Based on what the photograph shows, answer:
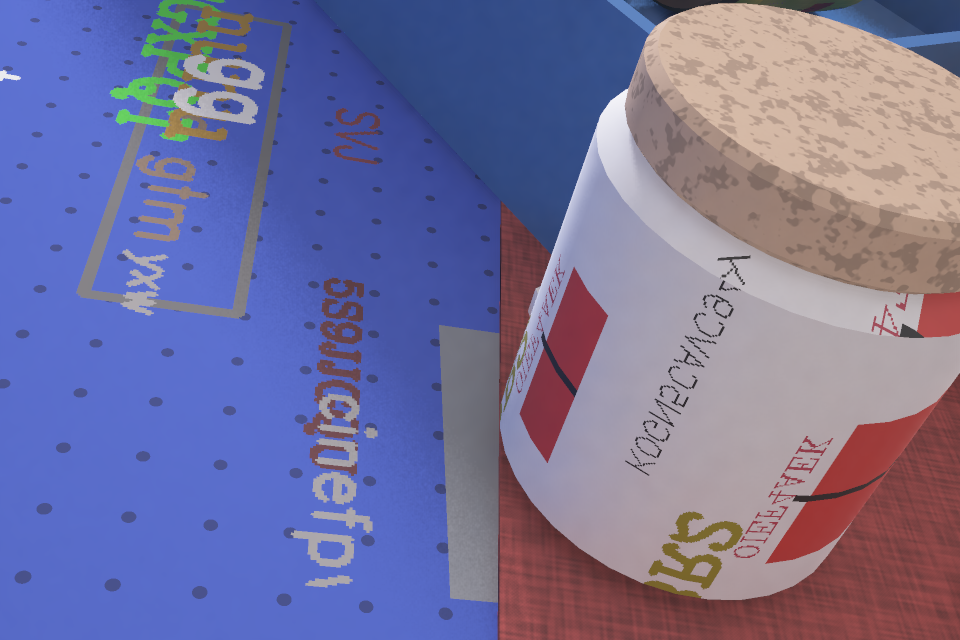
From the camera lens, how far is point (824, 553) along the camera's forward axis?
23.3 cm

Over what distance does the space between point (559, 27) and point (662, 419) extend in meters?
0.135

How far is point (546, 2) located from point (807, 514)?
0.516 ft

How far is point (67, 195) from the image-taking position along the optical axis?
0.288m

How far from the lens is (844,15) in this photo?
515 millimetres

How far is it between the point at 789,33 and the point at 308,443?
13.4cm

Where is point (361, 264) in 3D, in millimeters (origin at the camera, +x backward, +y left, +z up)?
(-295, 32, 15)

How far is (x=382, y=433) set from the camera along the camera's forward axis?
0.250 metres

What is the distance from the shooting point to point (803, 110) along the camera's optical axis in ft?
0.620

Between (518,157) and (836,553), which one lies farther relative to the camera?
(518,157)

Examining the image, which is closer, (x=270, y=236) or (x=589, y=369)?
(x=589, y=369)

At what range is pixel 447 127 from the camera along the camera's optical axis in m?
0.348

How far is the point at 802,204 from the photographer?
170 mm

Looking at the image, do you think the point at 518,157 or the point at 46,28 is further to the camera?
the point at 46,28

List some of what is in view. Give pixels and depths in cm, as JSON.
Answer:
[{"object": "jar", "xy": [743, 301], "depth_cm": 18.0}]

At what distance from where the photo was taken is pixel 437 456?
249 mm

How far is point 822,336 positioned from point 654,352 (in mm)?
30

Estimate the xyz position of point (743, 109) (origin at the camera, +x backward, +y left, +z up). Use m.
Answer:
(-0.184, -0.045, 0.036)
